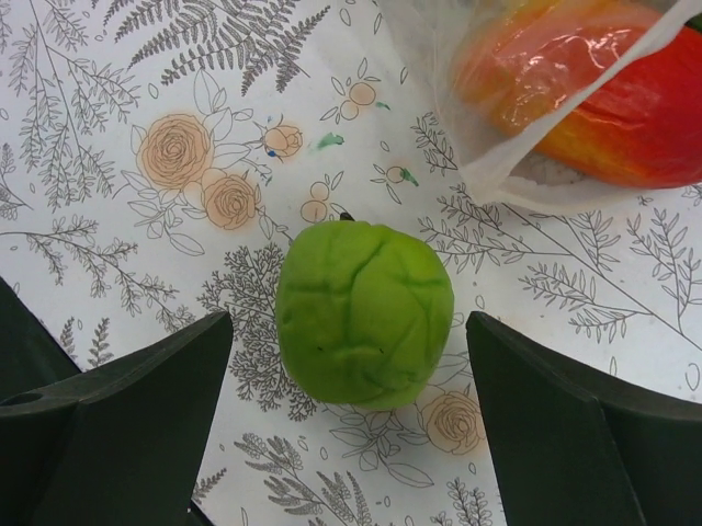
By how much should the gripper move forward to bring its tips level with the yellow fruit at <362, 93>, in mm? 115 millimetres forward.
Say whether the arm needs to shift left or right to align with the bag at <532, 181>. Easy: right.
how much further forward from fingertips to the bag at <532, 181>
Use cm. Around 6.9 centimetres to go.
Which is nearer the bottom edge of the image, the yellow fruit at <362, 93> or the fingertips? The fingertips are nearer the bottom of the image than the yellow fruit at <362, 93>.
